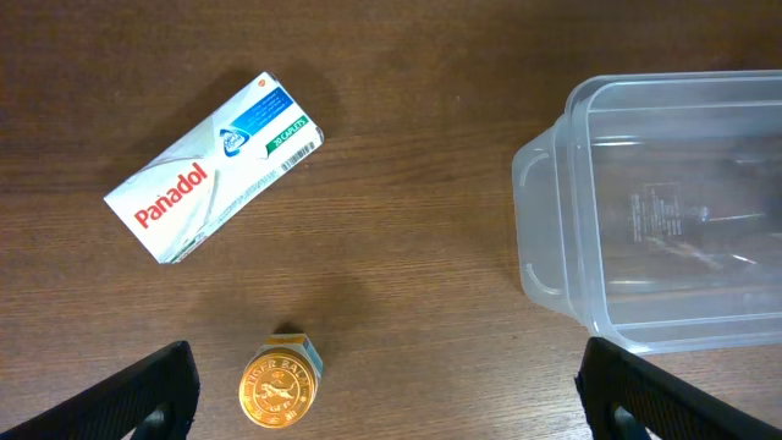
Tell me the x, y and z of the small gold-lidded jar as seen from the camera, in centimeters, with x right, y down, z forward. -5.7, 8.1, 20.4
